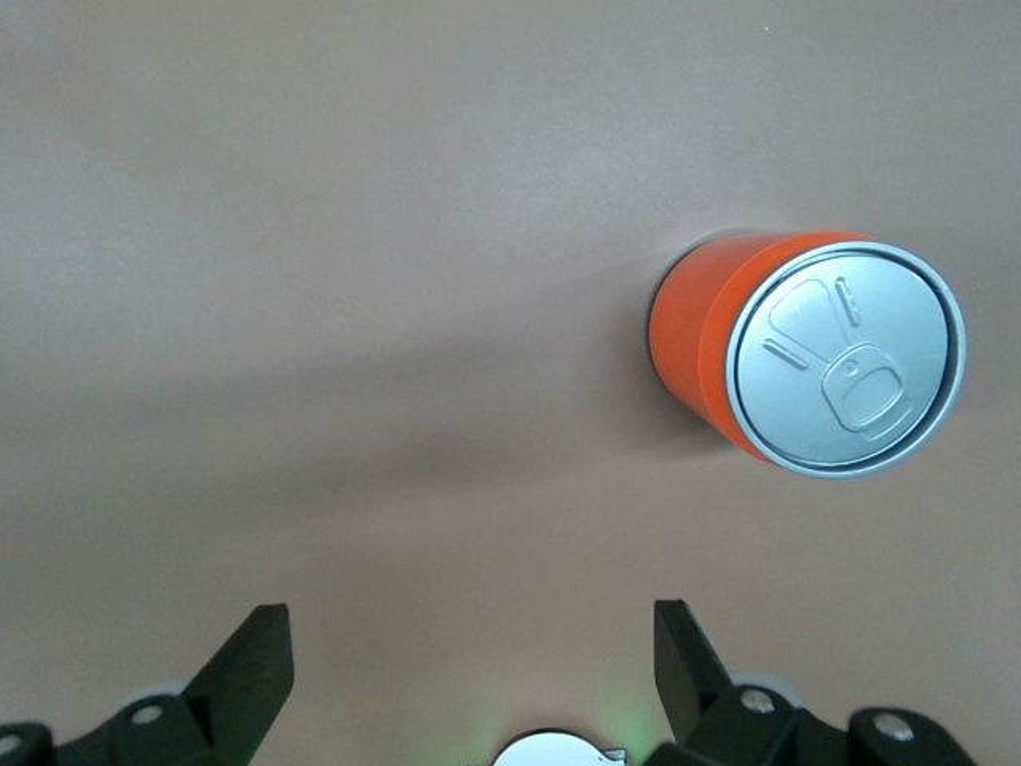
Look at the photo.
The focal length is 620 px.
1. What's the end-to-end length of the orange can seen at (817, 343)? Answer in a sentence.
It's about 9.4 in long.
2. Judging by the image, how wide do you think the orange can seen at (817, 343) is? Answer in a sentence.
It's about 6.6 in across.
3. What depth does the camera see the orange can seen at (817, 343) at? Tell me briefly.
About 16.3 in.
